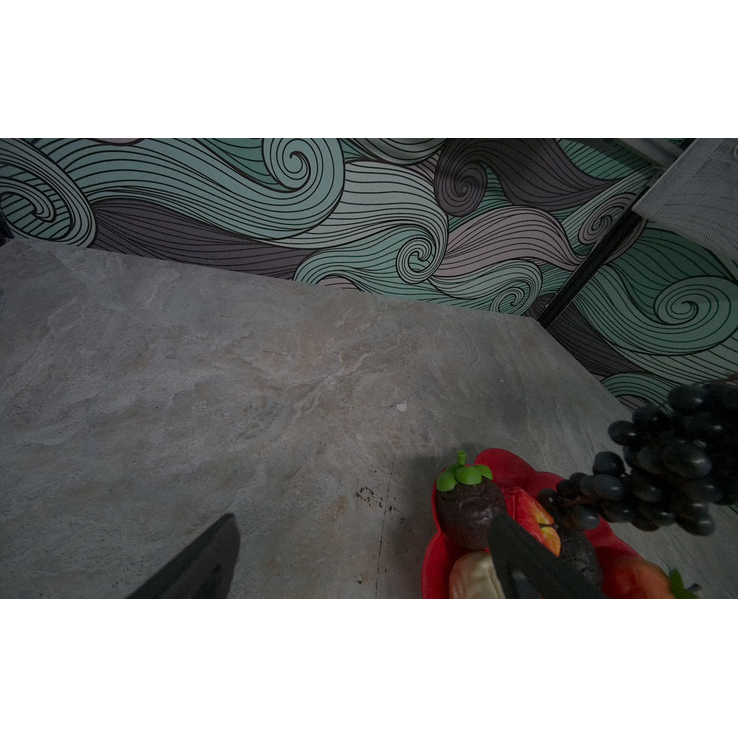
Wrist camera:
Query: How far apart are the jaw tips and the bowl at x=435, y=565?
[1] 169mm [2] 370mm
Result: 1
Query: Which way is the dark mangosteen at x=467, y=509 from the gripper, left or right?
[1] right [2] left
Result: 1
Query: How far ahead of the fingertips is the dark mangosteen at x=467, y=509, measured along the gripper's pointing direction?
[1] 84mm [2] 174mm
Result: 1
